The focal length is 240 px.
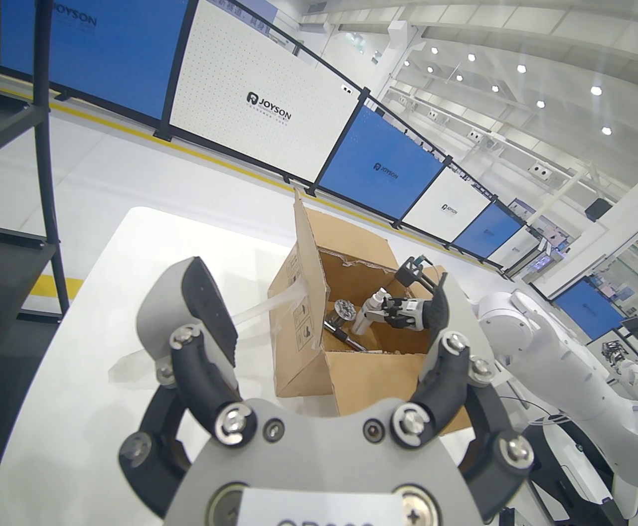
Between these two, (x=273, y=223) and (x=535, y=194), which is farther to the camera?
(x=535, y=194)

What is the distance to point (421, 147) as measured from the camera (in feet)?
8.92

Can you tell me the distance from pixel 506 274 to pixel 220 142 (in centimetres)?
578.2

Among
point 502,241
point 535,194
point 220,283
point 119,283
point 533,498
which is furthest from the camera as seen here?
point 535,194

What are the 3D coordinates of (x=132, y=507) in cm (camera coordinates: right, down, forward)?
(-21.0, 26.5, 23.0)

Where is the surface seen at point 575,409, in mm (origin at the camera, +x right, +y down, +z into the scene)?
(367, 213, 308)

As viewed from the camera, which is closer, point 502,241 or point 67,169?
point 67,169

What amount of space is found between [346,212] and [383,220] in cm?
70.8

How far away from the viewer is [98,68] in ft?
5.11

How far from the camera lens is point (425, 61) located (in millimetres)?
7080

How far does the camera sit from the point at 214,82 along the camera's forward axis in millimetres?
1833

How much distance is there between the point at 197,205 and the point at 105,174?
546 millimetres

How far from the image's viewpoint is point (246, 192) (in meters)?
2.09

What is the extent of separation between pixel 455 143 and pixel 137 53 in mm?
7438

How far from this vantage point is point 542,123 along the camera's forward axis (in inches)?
233.07

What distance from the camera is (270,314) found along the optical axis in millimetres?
508

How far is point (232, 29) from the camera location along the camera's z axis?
1.63 m
